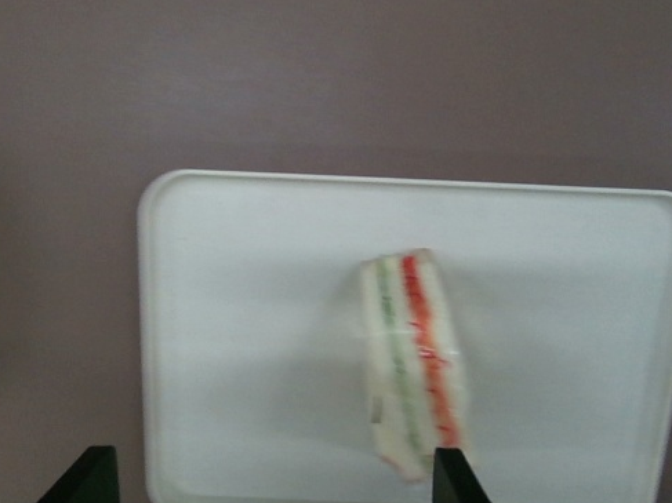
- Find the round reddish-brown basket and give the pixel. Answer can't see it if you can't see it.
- can't see it
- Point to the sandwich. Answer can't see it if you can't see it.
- (413, 358)
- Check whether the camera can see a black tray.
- No.
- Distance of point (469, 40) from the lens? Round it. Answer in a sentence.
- From the lens, point (469, 40) is about 35cm away.
